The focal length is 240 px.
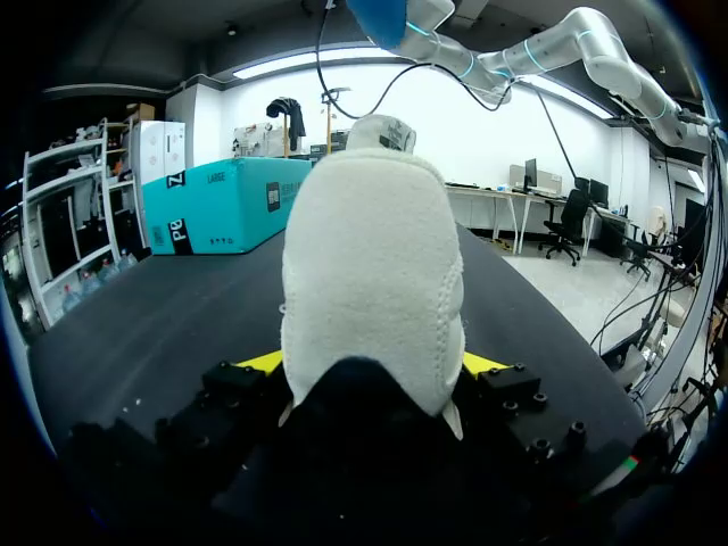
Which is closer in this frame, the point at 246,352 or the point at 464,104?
the point at 246,352

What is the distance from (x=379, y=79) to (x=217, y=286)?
337.4cm

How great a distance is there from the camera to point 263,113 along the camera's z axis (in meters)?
2.73

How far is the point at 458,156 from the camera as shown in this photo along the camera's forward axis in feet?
9.05

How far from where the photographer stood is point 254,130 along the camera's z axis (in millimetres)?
2827

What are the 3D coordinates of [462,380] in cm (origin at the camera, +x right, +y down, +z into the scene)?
(3.6, 4.3, 8.0)

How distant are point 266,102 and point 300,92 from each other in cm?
55.2

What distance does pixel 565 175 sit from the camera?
8.515 feet

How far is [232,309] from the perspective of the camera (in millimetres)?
205

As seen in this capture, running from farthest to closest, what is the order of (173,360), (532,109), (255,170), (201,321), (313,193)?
(532,109)
(255,170)
(201,321)
(173,360)
(313,193)

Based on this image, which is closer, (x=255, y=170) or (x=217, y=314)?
(x=217, y=314)

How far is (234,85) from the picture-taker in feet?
8.27

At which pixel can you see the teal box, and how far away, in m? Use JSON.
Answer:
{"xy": [222, 206], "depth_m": 0.324}

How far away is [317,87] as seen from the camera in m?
2.56

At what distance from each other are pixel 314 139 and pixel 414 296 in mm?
3287

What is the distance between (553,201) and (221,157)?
4779mm

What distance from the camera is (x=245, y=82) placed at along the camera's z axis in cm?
249.9

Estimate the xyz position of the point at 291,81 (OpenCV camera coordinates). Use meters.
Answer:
(-1.110, -2.668, 2.533)
